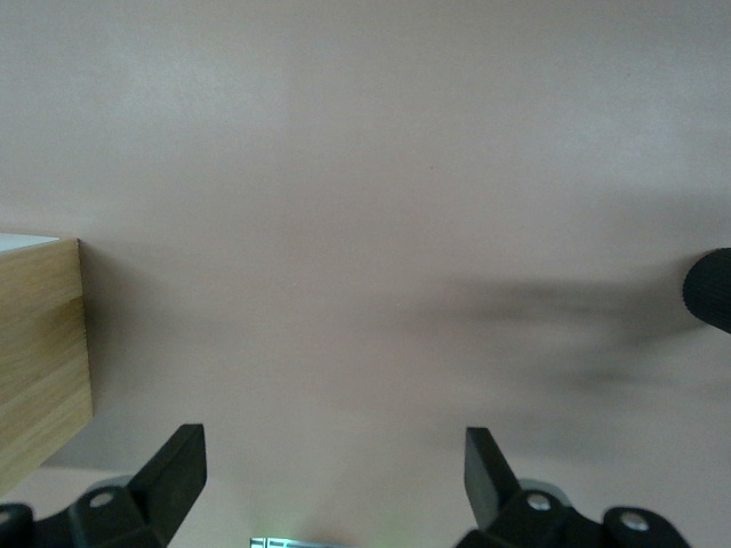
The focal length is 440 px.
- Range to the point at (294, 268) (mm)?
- About 547mm
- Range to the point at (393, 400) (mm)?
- About 584mm
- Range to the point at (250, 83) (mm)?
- About 496mm
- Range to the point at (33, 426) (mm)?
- About 503mm
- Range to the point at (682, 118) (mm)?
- About 487mm
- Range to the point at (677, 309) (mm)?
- About 541mm
